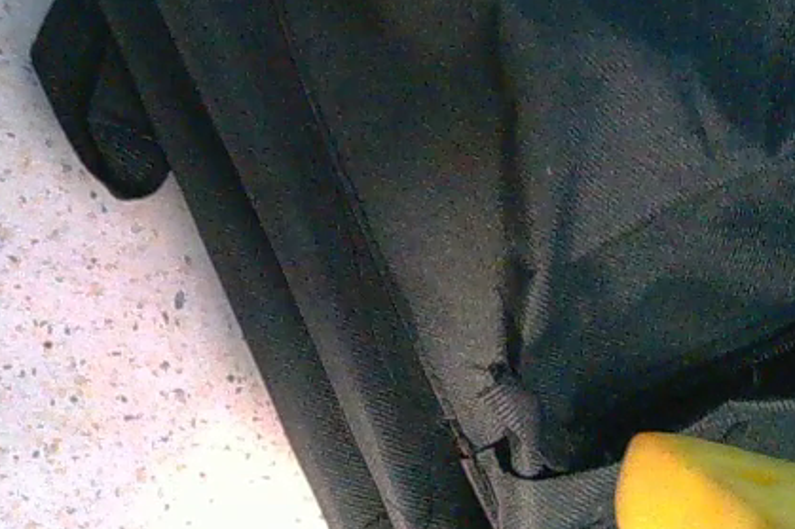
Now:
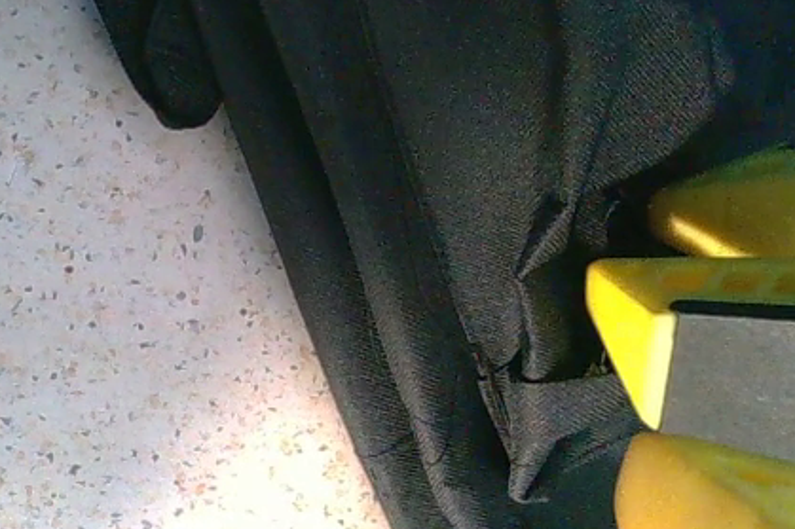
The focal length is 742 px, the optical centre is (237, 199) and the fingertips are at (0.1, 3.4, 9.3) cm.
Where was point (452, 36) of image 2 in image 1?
[397, 91]
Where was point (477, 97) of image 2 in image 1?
[430, 155]
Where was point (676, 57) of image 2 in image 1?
[647, 101]
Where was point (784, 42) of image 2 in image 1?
[780, 80]
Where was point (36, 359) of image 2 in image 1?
[17, 437]
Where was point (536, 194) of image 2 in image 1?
[503, 256]
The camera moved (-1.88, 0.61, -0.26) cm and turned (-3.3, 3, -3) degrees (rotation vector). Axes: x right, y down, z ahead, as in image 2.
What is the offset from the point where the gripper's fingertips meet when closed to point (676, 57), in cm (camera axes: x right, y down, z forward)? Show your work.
Same point in image 1: (647, 101)
Lens distortion: small
Without the rotation = (647, 101) rotated by (3.3, -3, 3) degrees = (606, 81)
Shift in x = 606 - 676 = -70 px
Pixels from centre = 606 - 237 = 369 px
Depth = (focal length * move right - pixels from centre * move ahead) / shift = (742 * (-1.88) - 369 * (-0.26)) / (-70) = (-1394.96 - (-95.94)) / (-70) = -1299.02 / (-70) = 18.6 cm
Right of the camera = (x - centre x) * depth / focal length = (676 - 237) * 18.6 / 742 = 11.0 cm
Down from the camera = (y - centre y) * depth / focal length = (57 - 199) * 18.6 / 742 = -3.6 cm
From the fingertips = (right, down, depth) - fingertips = (11.0, -3.6, 18.6) - (0.1, 3.4, 9.3) = (10.9, -7.0, 9.3) cm
Would closing now pinch that exact spot? no
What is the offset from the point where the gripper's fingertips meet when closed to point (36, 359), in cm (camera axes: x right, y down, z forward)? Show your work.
Same point in image 1: (17, 437)
Lens distortion: small
Without the rotation = (17, 437) rotated by (3.3, -3, 3) degrees = (-33, 382)
Shift in x = -33 - 36 = -69 px
Pixels from centre = -33 - 237 = -270 px
Depth = (focal length * move right - pixels from centre * move ahead) / shift = (742 * (-1.88) - (-270) * (-0.26)) / (-69) = (-1394.96 - 70.2) / (-69) = -1465.16 / (-69) = 21.2 cm
Right of the camera = (x - centre x) * depth / focal length = (36 - 237) * 21.2 / 742 = -5.7 cm
Down from the camera = (y - centre y) * depth / focal length = (359 - 199) * 21.2 / 742 = 4.6 cm
From the fingertips = (right, down, depth) - fingertips = (-5.7, 4.6, 21.2) - (0.1, 3.4, 9.3) = (-5.8, 1.2, 11.9) cm
Would closing now pinch that exact spot? no
